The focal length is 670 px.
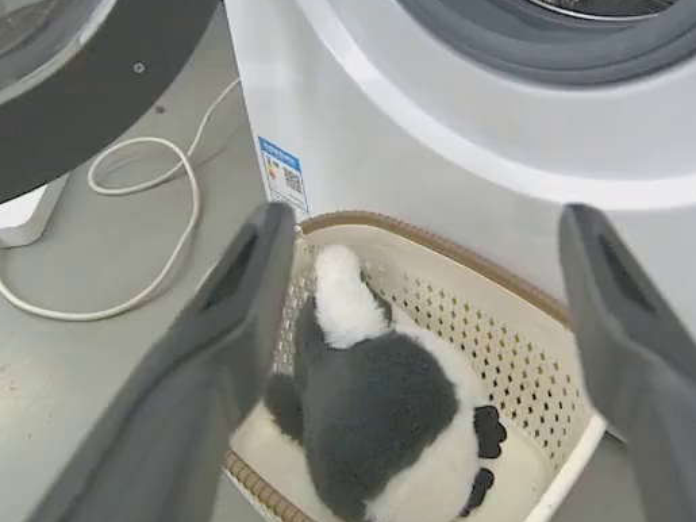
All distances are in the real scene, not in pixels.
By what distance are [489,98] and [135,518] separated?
43.5 centimetres

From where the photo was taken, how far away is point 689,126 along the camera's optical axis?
1.167 ft

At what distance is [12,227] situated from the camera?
83.5 centimetres

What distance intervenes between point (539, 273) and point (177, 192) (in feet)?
1.812

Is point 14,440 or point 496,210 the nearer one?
point 496,210

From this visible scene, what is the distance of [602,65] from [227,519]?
45.3 centimetres

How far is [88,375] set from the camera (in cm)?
69.5

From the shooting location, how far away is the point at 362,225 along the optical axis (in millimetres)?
584

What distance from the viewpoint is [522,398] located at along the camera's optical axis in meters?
0.558

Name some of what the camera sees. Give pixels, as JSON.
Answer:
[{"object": "white power strip", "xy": [14, 214]}, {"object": "looped cable", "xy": [193, 215]}]

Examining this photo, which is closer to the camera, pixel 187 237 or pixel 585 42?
pixel 585 42

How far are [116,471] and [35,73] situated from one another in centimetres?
46.9

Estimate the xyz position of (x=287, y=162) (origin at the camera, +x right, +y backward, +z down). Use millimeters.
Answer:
(-64, -694, -104)

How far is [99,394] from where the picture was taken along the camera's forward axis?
0.673 meters

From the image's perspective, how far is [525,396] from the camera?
0.554 m

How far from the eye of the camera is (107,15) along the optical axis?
0.468m

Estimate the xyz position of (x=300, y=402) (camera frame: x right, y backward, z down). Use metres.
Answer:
(-0.040, -0.590, 0.119)

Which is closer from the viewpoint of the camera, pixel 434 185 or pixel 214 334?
pixel 214 334
